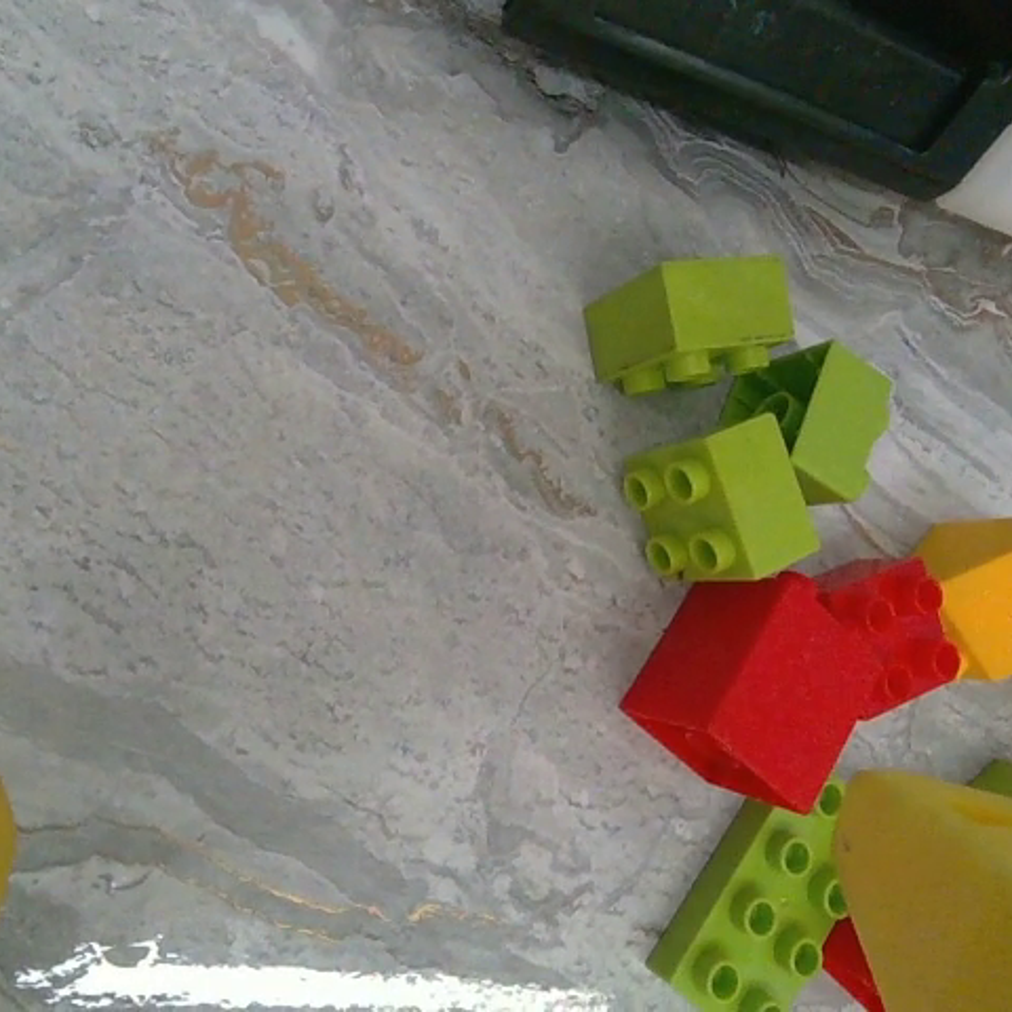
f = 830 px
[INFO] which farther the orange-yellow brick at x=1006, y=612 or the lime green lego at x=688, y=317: orange-yellow brick
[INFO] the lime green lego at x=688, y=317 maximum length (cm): 4
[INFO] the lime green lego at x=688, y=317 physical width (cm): 3
